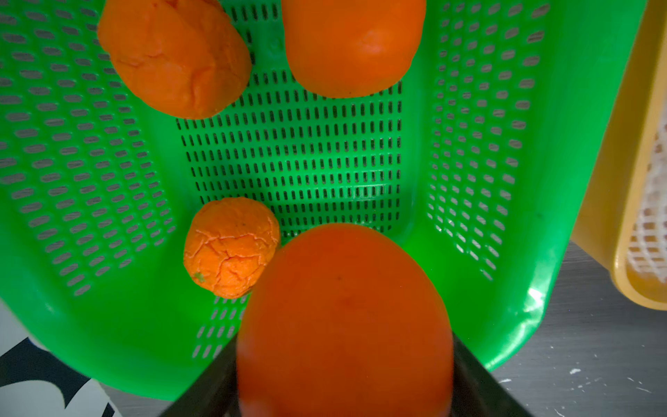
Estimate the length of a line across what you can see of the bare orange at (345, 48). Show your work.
Actual size: about 5.8 cm
Edges: (286, 48), (417, 48)
Size in the image = 417 - 286 = 131 px
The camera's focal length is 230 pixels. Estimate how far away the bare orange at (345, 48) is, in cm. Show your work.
Depth = focal length * actual size / size in the image = 230 * 5.8 / 131 = 10.2 cm
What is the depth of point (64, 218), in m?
0.13
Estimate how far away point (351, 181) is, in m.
0.18
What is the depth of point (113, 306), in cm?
15.0
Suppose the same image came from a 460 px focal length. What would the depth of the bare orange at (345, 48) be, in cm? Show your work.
Depth = focal length * actual size / size in the image = 460 * 5.8 / 131 = 20.4 cm
